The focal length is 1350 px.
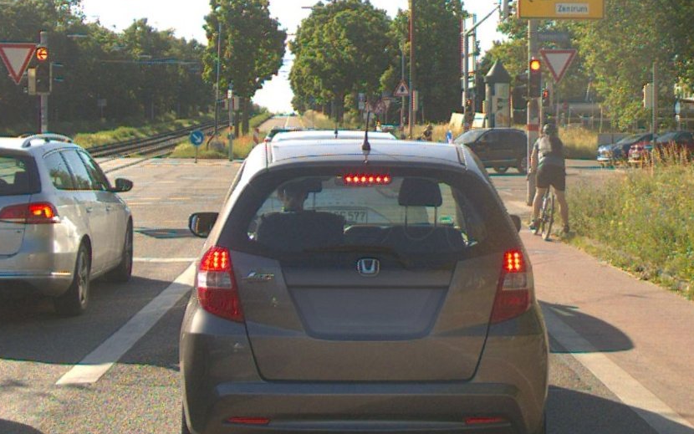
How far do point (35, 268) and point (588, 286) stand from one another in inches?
241

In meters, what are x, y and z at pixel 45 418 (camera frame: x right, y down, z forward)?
(-1.63, 1.03, 7.41)

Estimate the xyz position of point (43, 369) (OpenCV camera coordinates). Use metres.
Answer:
(-2.01, 0.96, 9.07)

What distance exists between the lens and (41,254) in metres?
11.0

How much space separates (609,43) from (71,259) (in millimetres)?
68487

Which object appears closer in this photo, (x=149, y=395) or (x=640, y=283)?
(x=149, y=395)

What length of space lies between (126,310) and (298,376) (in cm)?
662

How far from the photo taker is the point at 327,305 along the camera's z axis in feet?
19.1

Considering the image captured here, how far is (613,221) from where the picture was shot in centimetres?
1873

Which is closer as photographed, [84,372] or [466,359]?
[466,359]

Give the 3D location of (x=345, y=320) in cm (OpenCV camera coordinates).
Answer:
(0, 42, 579)

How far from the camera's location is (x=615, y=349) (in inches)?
403

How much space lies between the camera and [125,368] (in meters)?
9.13

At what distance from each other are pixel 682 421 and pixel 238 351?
2988 millimetres

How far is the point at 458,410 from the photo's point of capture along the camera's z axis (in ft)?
18.8

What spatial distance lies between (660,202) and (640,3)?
206 feet

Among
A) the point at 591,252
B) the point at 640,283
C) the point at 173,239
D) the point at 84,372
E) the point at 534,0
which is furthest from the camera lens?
the point at 534,0

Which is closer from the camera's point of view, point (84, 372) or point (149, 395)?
point (149, 395)

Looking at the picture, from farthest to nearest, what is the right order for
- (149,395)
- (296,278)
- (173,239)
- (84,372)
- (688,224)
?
1. (173,239)
2. (688,224)
3. (84,372)
4. (149,395)
5. (296,278)

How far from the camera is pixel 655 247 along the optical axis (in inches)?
616

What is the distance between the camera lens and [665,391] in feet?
27.7

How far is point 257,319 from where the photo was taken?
580 centimetres

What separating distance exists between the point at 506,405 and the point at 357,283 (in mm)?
793
